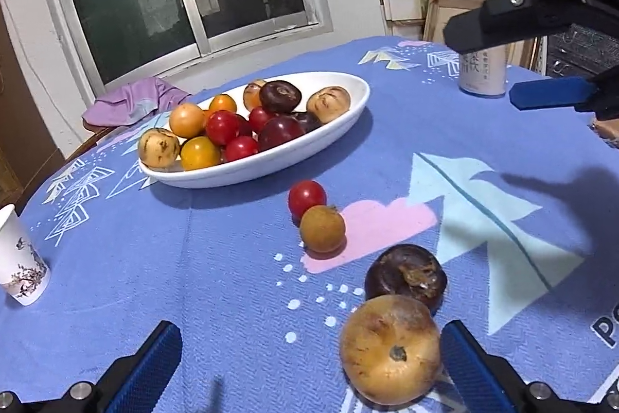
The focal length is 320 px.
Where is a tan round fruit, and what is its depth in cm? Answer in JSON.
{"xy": [389, 350], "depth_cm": 10.9}
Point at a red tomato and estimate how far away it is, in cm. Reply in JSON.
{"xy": [306, 199], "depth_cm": 20.1}
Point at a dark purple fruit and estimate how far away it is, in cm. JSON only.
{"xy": [405, 277], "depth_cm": 14.3}
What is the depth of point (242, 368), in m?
0.15
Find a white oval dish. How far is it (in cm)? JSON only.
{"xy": [289, 154], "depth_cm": 23.0}
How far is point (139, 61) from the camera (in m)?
1.16
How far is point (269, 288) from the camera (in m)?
0.18
